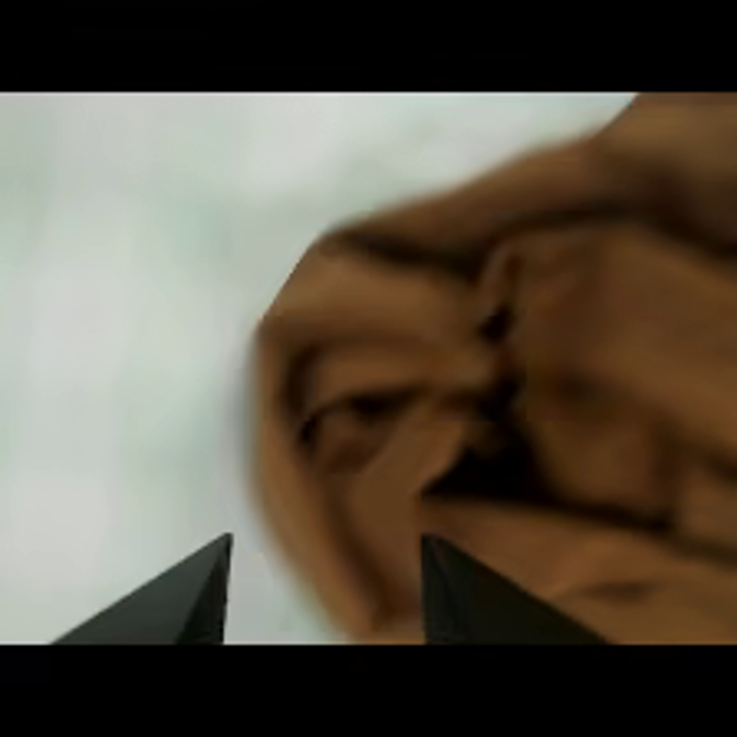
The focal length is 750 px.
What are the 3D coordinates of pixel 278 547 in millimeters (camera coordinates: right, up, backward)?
(-18, -58, -315)

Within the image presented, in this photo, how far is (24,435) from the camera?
1.046ft

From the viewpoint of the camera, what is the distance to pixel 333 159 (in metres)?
0.338

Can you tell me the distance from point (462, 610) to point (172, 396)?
0.195 metres

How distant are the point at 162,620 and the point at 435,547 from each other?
0.074 metres

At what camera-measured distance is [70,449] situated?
320 millimetres

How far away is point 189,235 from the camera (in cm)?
32.7

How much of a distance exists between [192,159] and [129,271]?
58 mm

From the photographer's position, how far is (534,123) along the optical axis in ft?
1.133

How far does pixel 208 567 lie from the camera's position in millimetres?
167

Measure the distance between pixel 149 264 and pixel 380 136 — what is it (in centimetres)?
11.8

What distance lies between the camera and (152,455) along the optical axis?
1.058ft

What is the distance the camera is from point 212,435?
324 mm

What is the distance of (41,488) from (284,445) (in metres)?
0.106

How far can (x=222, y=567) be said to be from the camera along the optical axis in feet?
0.574

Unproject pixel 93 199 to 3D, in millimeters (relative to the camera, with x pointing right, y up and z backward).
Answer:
(-98, 91, -326)

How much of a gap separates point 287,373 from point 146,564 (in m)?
0.101

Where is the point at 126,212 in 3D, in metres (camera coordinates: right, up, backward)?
(-0.083, 0.085, -0.326)
